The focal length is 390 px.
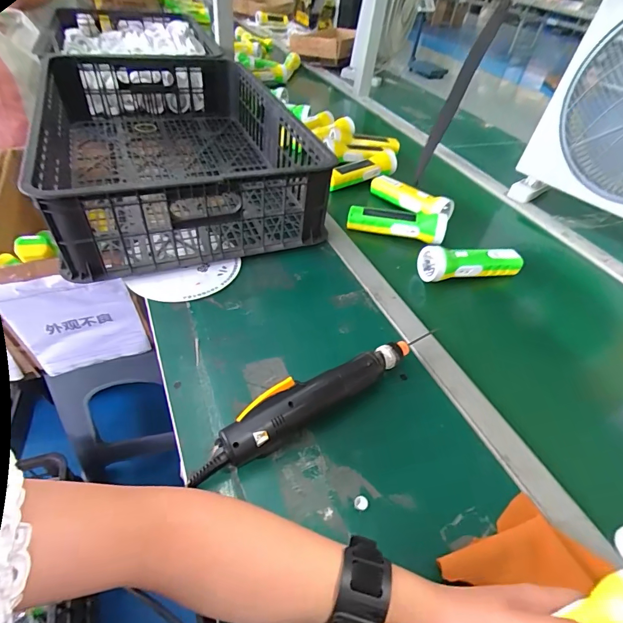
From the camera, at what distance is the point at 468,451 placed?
413mm

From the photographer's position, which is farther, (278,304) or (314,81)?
(314,81)

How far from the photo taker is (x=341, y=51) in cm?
145.0

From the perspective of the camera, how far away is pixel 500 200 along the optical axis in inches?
34.04

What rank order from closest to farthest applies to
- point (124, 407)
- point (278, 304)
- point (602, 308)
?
point (278, 304)
point (602, 308)
point (124, 407)

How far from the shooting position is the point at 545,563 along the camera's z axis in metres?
0.322

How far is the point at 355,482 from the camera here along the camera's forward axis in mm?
378

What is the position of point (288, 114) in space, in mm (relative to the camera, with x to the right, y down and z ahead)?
(-40, -349, 686)

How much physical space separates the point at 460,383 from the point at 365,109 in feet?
3.533

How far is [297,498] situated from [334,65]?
1543 mm

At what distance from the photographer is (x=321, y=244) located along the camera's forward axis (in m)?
0.645

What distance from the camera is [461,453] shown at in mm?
411

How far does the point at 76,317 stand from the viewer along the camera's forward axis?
0.636 metres

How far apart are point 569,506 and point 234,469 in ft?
1.079

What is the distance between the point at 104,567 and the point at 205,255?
41.9 centimetres

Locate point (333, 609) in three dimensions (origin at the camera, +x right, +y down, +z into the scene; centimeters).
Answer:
(1.5, 20.6, 26.8)

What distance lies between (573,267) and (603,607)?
2.622 ft

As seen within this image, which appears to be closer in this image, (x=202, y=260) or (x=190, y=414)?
(x=190, y=414)

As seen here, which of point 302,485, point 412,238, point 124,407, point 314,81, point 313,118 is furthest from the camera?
point 314,81

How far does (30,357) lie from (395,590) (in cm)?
67.9

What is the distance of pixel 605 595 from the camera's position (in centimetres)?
25.7

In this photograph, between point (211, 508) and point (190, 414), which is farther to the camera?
point (190, 414)

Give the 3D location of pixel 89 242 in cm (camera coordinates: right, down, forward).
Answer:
(-28.0, -8.7, 48.9)
